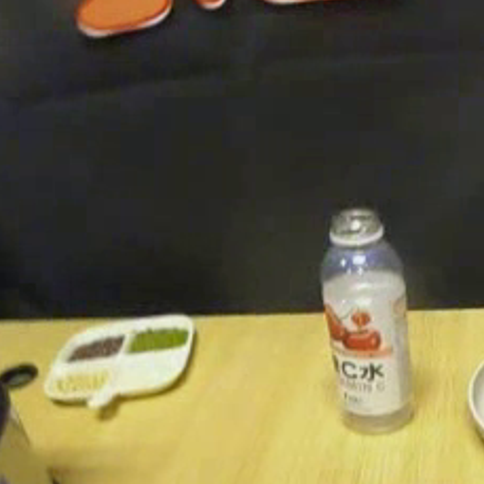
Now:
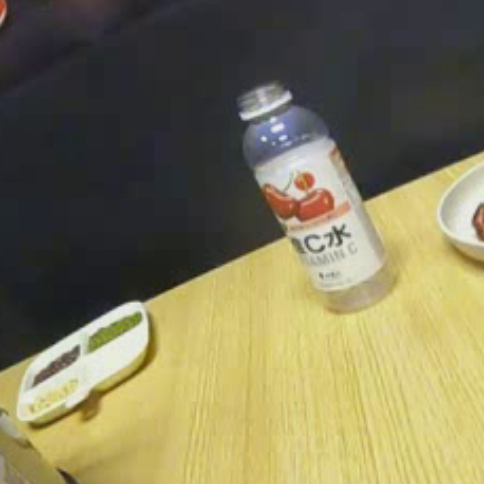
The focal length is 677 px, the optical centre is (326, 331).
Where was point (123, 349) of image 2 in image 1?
[159, 365]
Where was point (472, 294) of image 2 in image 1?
[464, 470]
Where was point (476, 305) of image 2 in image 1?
[462, 482]
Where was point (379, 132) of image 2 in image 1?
[470, 245]
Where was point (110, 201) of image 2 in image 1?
[201, 218]
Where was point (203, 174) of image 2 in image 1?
[285, 233]
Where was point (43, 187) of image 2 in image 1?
[145, 182]
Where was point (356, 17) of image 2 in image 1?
out of view
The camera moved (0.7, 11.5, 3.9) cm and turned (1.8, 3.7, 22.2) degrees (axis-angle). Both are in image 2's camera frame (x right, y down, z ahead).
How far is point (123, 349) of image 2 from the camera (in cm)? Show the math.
In image 1: (159, 365)
Lens distortion: too large to triangulate
Depth ≈ 61.5 cm
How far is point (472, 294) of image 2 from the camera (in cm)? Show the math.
In image 1: (464, 470)
Lens distortion: too large to triangulate
Depth ≈ 45.9 cm
